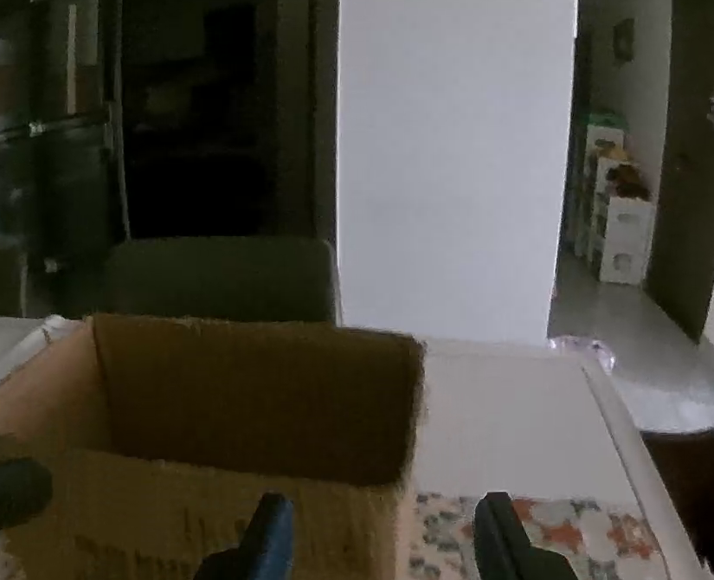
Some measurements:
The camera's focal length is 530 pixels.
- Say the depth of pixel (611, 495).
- Roughly 37.8 cm.
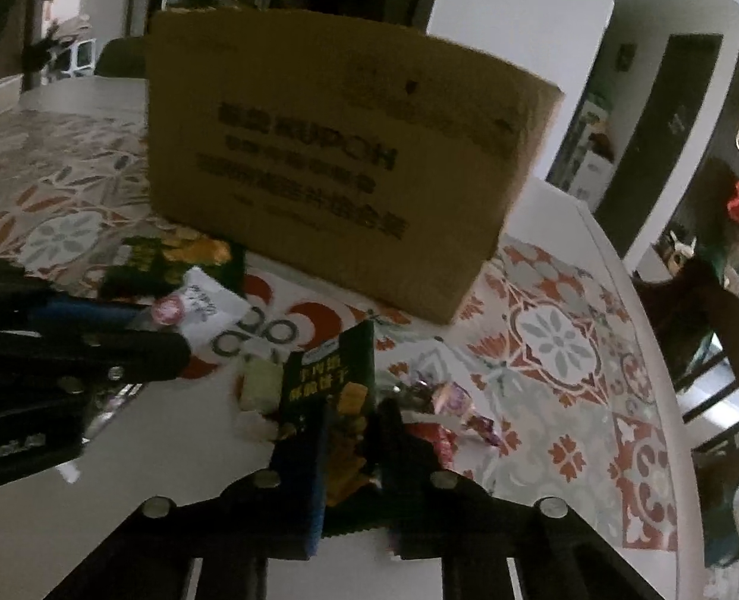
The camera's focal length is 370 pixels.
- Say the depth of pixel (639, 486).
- Roughly 15.9 cm.
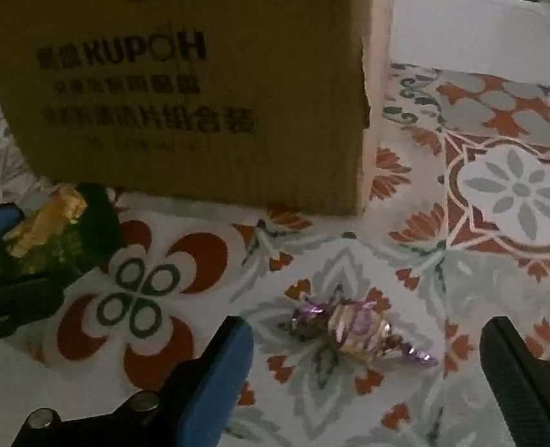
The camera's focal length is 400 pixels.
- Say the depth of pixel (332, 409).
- Roughly 13.2 cm.
